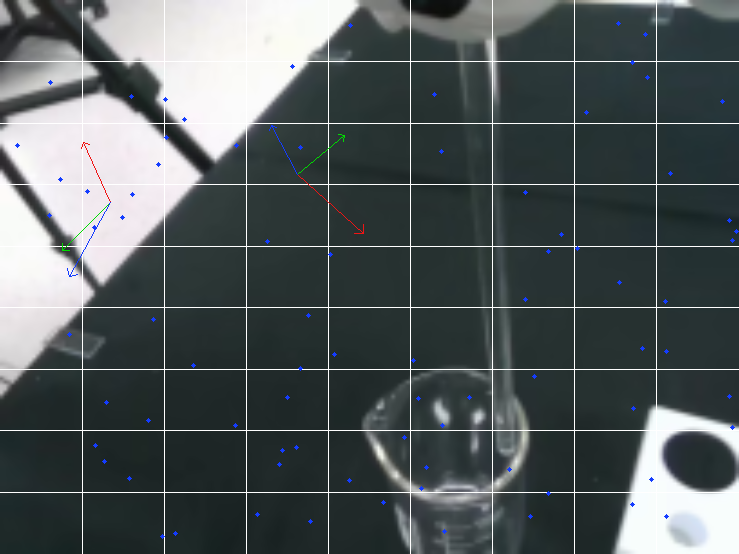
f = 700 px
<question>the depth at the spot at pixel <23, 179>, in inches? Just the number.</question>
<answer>41.3</answer>
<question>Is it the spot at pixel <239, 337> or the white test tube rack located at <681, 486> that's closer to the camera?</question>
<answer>white test tube rack located at <681, 486></answer>
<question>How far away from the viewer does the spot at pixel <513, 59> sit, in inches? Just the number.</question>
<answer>28.6</answer>
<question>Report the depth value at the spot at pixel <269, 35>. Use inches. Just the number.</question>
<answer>102.8</answer>
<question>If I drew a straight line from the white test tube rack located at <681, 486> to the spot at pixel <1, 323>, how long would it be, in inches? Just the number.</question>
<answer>68.3</answer>
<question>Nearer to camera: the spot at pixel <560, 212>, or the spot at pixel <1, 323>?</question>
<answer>spot at pixel <560, 212></answer>
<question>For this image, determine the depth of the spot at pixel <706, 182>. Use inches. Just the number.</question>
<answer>21.6</answer>
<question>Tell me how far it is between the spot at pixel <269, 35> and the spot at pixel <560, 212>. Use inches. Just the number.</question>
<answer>90.1</answer>
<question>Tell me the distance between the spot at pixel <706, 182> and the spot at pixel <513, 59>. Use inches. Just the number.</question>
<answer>10.2</answer>
